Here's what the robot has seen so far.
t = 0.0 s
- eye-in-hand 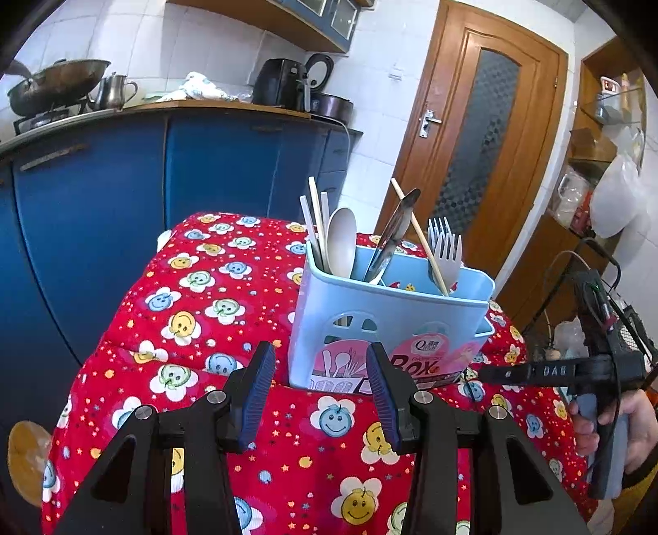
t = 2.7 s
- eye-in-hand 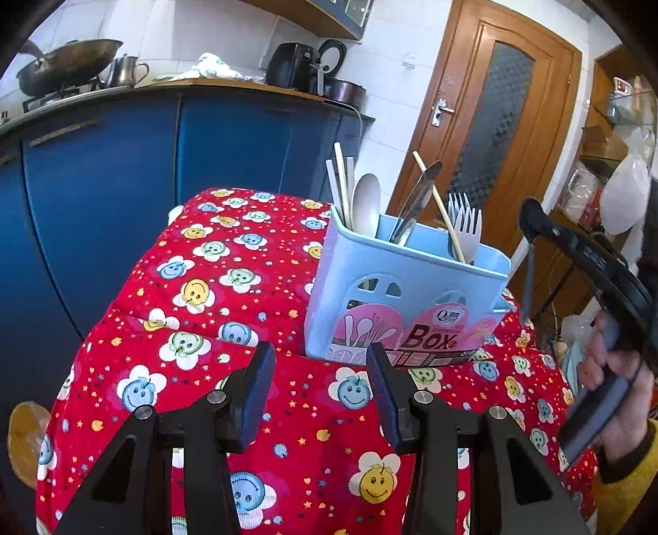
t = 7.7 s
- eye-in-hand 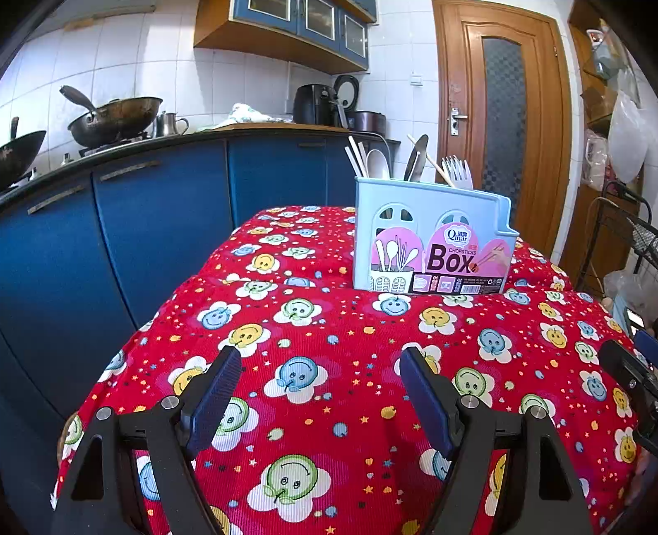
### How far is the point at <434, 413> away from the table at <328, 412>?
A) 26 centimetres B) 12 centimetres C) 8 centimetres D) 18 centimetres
C) 8 centimetres

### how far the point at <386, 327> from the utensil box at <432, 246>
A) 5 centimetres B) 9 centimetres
B) 9 centimetres

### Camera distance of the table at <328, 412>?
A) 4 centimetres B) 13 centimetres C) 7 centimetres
B) 13 centimetres

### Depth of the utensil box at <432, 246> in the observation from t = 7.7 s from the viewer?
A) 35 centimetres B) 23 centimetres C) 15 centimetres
B) 23 centimetres

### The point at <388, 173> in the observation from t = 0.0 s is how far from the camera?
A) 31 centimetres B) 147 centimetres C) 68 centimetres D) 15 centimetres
B) 147 centimetres

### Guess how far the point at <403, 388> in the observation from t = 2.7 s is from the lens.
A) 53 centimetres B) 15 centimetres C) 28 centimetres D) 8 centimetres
D) 8 centimetres

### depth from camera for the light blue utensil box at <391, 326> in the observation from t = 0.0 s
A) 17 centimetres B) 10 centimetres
A) 17 centimetres

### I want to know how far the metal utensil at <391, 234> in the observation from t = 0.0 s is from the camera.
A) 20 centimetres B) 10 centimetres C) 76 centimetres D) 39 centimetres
A) 20 centimetres

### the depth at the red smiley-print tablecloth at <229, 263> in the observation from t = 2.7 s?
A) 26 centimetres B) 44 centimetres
A) 26 centimetres

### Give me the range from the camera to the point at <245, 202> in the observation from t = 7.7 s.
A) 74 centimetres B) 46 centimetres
A) 74 centimetres

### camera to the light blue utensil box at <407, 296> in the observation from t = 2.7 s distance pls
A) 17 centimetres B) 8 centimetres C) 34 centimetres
A) 17 centimetres

